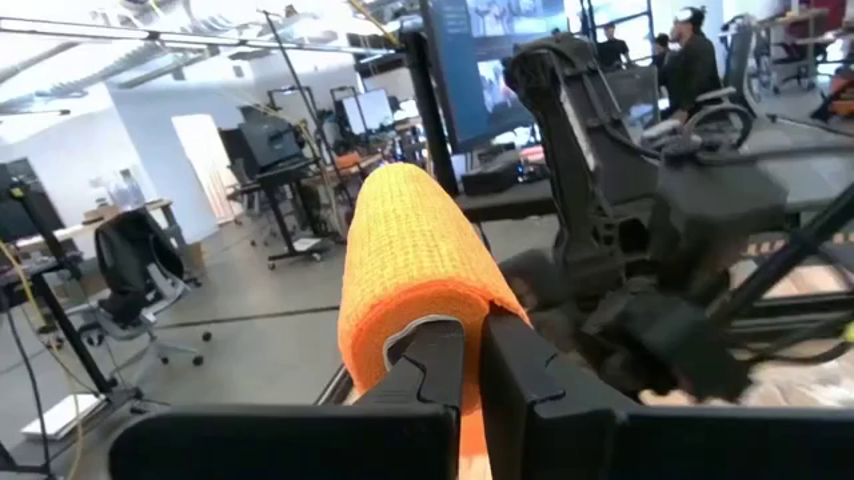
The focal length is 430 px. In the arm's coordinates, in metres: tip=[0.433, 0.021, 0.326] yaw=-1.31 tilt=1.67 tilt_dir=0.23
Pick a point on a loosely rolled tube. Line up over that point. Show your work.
Loosely rolled tube: at (406, 260)
Where the gripper would land: (470, 319)
Gap right in the image ≈ -0.011 m
Gap up in the image ≈ -0.005 m (measured parallel to the ground, though from here the point appears above the landing spot)
Image right, in the arm's axes = (cos(yaw), sin(yaw)) = (cos(-1.31), sin(-1.31)) = (0.258, -0.966)
Image up, in the arm's axes = (-sin(yaw), cos(yaw)) = (0.966, 0.258)
Move = gap right · image right + gap up · image up = -0.011 · (0.258, -0.966) + (-0.005) · (0.966, 0.258) = (-0.008, 0.009) m
Target = tip + move = (0.433, 0.021) + (-0.008, 0.009) = (0.425, 0.030) m
Distance to move = √((-0.008)² + 0.009²) = 0.012 m
Already lined up (within 0.02 m)? 0.012 < 0.02, so yes
